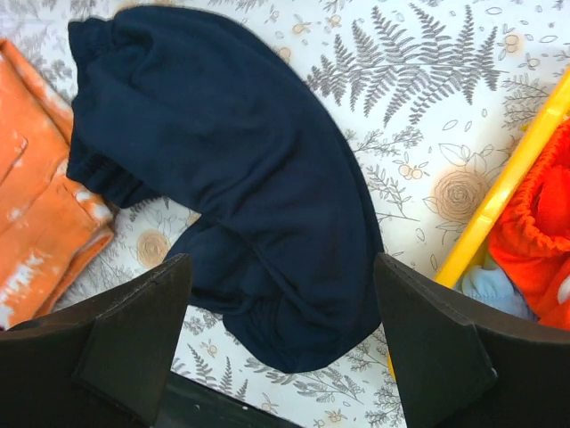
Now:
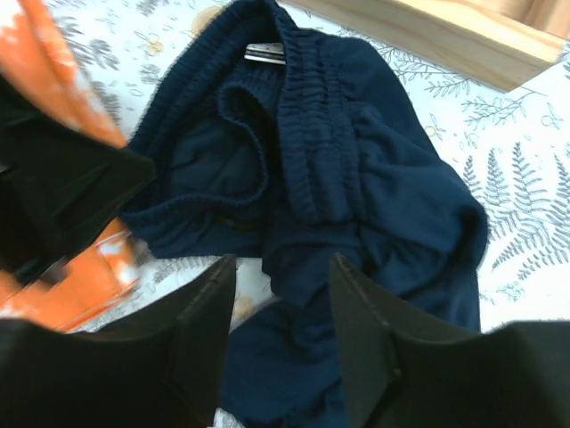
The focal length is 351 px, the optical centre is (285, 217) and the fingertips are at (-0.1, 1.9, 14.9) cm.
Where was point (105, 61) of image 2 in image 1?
[63, 73]
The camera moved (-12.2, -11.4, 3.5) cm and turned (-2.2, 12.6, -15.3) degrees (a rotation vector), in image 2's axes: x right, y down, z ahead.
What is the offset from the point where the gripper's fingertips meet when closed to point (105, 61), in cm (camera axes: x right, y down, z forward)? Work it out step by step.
Match in image 1: (63, 73)
Lens distortion: small
Corrected for the turn = (63, 73) rotated by (2.2, -12.6, 15.3) degrees = (-9, -47)
Disparity in x = -9 − 105 = -114 px
Pixels from centre = -9 − 285 = -294 px
Depth = (focal length × move right − pixels from centre × move ahead) / disparity = (351 × (-12.2) − (-294) × 3.5) / (-114) = (-4282.2 − (-1029)) / (-114) = -3253.2 / (-114) = 28.5 cm
Right of the camera ≈ -14.8 cm
Down from the camera ≈ -12.8 cm
From the fingertips = (right, down, depth) − fingertips = (-14.8, -12.8, 28.5) − (-0.1, 1.9, 14.9) = (-14.7, -14.7, 13.6) cm
If I closed now, would that point be between the fingertips? no
